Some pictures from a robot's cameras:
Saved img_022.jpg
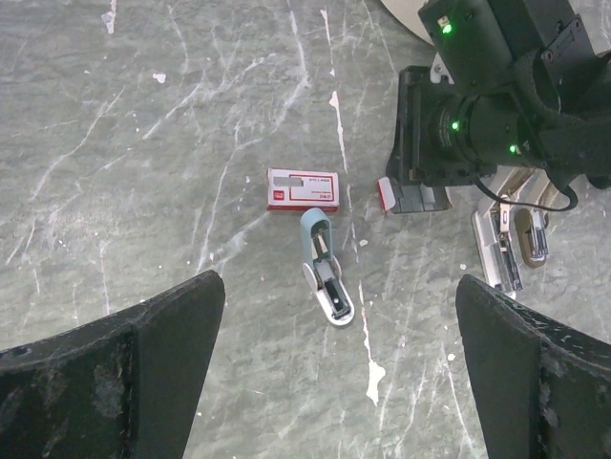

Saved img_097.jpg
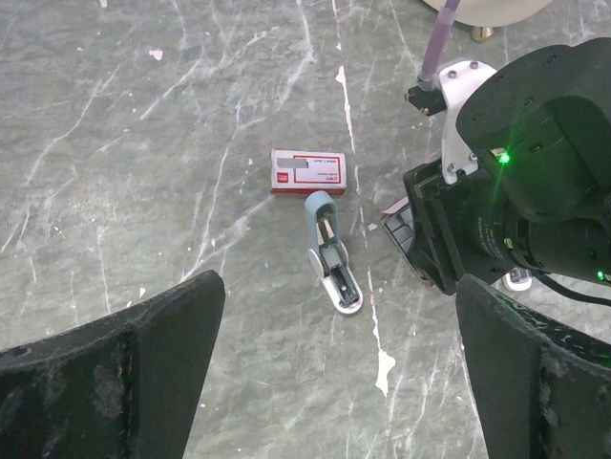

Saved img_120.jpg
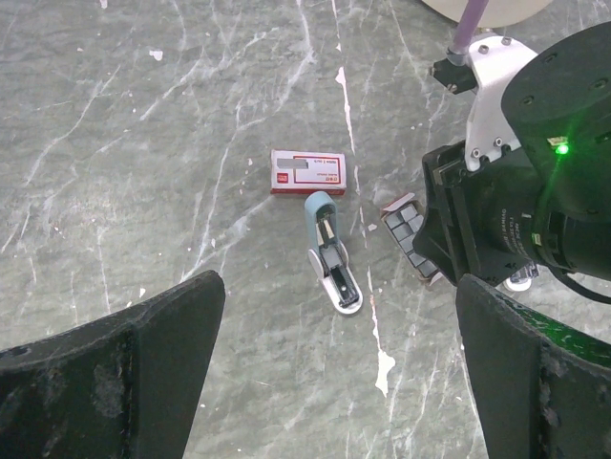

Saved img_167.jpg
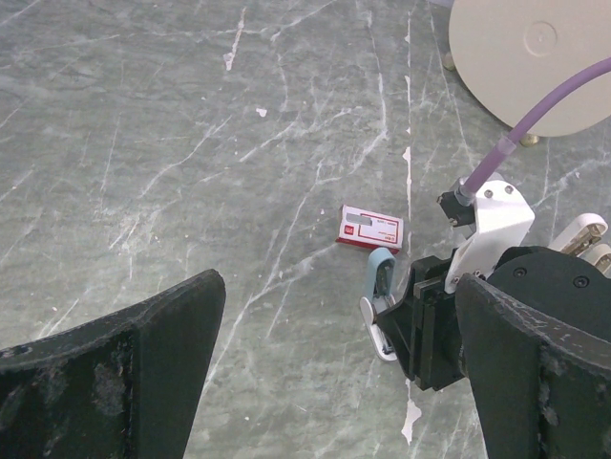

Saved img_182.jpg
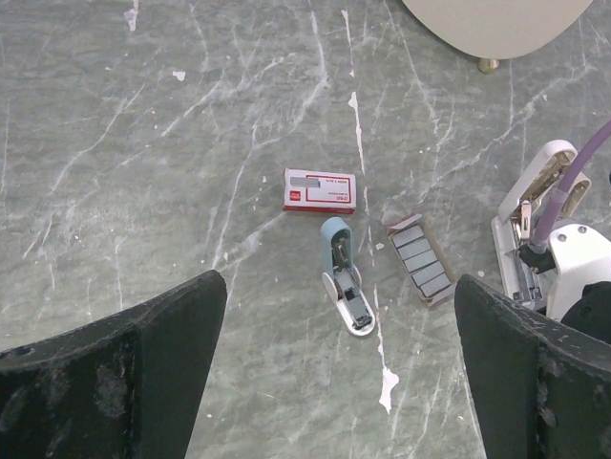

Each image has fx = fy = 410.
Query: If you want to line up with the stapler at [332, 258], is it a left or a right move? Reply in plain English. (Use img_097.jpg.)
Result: Left, I think.
